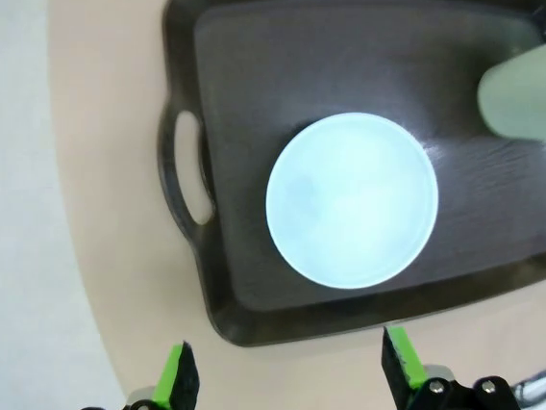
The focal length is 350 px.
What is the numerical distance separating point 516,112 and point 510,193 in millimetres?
115

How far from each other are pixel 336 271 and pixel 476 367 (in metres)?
0.258

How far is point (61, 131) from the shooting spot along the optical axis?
0.233 metres

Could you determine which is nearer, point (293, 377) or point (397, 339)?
point (397, 339)

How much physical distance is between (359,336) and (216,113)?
23.2cm

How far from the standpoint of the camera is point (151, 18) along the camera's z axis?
9.16 inches

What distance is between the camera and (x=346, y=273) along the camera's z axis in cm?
26.8

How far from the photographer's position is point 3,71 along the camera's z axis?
22.1cm

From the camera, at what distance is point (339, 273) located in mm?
268

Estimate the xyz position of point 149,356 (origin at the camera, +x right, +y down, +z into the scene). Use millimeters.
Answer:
(-107, 131, 271)

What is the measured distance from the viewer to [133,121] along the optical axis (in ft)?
0.798

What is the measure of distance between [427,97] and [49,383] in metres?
0.474

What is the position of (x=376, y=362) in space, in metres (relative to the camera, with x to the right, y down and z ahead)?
(0.104, 0.155, 0.312)

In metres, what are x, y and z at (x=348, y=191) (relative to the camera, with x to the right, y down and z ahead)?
(0.057, -0.011, 0.259)

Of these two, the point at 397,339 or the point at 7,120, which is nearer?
the point at 397,339

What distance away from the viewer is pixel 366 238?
26.4cm

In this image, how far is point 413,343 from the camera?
31.7cm

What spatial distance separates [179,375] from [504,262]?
348 millimetres

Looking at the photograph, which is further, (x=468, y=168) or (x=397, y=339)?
(x=468, y=168)

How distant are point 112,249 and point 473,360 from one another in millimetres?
406

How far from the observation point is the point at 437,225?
29.6 centimetres
